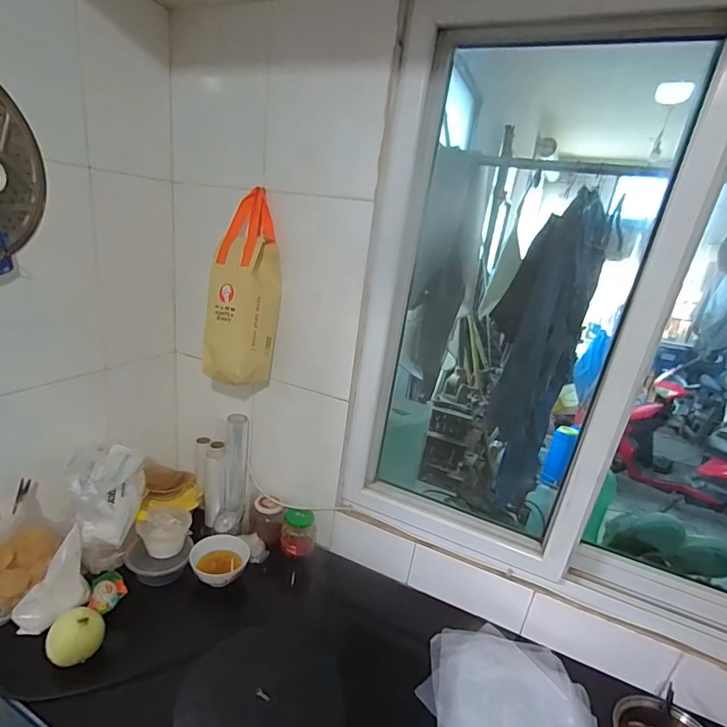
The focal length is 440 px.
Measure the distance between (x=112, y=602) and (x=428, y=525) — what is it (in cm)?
68.5

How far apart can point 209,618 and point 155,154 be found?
3.476 ft

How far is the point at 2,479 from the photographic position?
2.640 feet

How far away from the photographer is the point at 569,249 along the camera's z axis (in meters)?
1.424

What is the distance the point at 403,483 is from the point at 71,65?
43.64 inches

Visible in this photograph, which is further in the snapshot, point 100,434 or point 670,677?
point 100,434

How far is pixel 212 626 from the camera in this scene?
0.946 m

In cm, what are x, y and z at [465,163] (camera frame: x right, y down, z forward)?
(33.1, -65.7, 156.2)

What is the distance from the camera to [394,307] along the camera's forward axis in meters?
0.910

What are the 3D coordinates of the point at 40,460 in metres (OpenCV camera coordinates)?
(-0.676, 0.206, 0.862)

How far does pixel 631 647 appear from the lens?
2.911ft

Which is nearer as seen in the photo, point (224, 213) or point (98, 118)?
point (98, 118)

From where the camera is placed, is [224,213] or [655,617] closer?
[655,617]

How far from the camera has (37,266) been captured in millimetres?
803

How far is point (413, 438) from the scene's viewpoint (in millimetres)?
1121

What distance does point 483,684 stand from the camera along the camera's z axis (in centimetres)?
79.0

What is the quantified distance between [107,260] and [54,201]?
150mm

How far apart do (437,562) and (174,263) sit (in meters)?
0.962

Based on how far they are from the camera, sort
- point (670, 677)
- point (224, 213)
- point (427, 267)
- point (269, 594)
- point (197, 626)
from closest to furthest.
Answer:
point (670, 677), point (197, 626), point (269, 594), point (224, 213), point (427, 267)

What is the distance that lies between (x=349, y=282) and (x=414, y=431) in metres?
0.409

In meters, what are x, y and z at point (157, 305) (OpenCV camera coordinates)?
(-0.515, -0.140, 1.074)

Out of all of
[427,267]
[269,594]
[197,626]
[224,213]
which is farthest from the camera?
[427,267]

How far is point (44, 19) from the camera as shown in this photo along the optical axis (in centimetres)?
75.3
